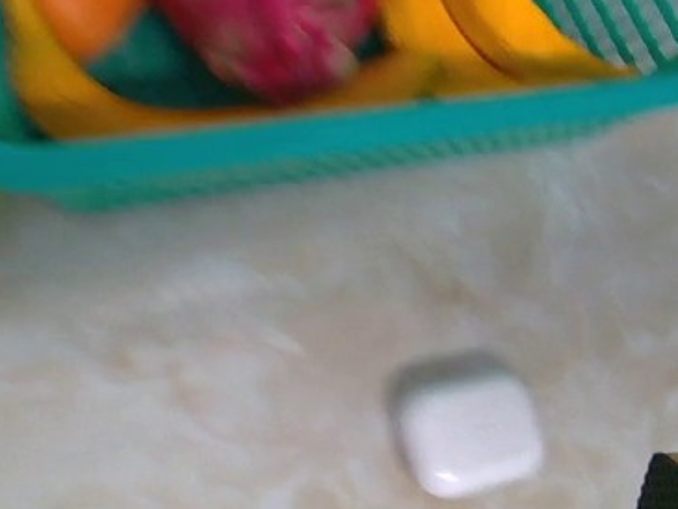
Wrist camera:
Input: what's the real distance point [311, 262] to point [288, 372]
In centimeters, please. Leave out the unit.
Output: 5.1
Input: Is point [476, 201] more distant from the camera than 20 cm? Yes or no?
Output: yes
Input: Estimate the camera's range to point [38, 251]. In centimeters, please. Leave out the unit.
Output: 29.3
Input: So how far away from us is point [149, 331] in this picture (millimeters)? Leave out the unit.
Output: 295
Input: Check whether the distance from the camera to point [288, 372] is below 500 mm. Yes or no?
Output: yes
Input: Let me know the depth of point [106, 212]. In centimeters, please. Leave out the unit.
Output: 30.8
